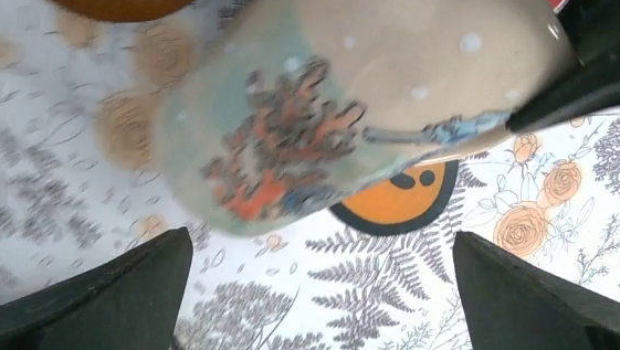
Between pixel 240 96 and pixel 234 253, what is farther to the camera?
pixel 234 253

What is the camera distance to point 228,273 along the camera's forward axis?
27.1cm

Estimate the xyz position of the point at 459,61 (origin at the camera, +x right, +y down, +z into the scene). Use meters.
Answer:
(0.039, -0.030, 0.123)

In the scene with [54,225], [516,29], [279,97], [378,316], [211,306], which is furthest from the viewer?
[378,316]

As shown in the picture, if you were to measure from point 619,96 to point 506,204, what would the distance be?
0.186 m

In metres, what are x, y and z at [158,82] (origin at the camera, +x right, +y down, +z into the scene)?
(-0.074, -0.045, 0.236)

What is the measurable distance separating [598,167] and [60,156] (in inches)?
12.43

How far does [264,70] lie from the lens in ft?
0.484

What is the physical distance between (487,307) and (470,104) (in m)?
0.055

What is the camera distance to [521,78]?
12.5 cm

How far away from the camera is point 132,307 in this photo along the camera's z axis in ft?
0.348

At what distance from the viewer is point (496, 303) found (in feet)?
0.360

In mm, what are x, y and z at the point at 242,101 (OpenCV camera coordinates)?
(-22, -24, 155)

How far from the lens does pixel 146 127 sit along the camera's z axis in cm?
24.1

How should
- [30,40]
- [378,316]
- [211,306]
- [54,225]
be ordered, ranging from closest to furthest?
[30,40], [54,225], [211,306], [378,316]

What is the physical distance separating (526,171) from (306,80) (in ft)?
0.665

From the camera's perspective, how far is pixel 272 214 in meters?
0.178

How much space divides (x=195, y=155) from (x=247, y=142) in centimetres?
2.4

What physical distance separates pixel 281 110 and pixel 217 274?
5.89 inches

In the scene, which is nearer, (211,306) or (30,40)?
(30,40)

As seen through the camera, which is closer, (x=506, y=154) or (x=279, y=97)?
(x=279, y=97)

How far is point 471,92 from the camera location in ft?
0.423

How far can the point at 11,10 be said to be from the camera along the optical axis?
0.216 m
